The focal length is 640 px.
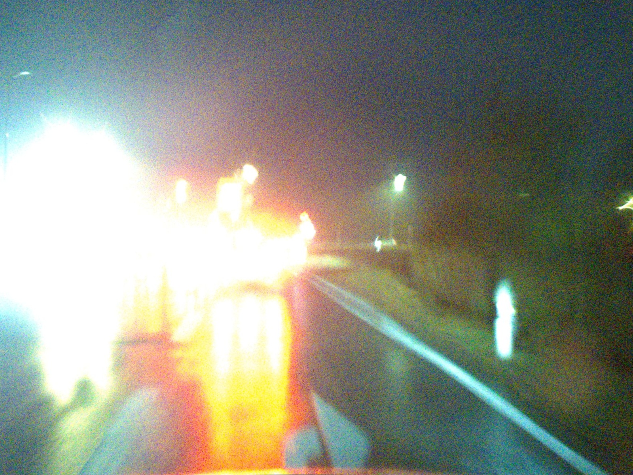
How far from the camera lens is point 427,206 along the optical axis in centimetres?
2201

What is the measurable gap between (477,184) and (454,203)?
1292 mm

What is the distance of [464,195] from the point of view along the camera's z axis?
18.2 m

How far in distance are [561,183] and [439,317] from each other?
6.24 metres

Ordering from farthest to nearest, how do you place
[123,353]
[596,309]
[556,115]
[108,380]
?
[556,115], [596,309], [123,353], [108,380]

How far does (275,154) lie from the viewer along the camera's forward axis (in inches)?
2658

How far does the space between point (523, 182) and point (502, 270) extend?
102 inches

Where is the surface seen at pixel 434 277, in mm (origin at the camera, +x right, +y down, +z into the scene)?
(3747, 1213, 20376)

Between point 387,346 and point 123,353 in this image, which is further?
point 387,346

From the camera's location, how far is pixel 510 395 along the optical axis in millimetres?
6125

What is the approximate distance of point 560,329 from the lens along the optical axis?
11.5 m

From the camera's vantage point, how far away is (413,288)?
801 inches

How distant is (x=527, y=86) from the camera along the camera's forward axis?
18400mm

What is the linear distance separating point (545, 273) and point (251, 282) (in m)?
7.20

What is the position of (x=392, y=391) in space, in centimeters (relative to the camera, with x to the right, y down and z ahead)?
(73, 143, 625)

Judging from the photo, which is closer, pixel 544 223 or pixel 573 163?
pixel 544 223

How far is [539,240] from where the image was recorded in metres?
12.8

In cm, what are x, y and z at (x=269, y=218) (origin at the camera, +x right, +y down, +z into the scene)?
(-500, -196, 6791)

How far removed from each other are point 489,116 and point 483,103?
53 cm

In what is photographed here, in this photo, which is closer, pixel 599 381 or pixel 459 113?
pixel 599 381

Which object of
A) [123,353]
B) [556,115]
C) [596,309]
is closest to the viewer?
[123,353]

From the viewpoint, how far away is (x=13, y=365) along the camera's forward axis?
7.14m

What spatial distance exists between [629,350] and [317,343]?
15.2 feet
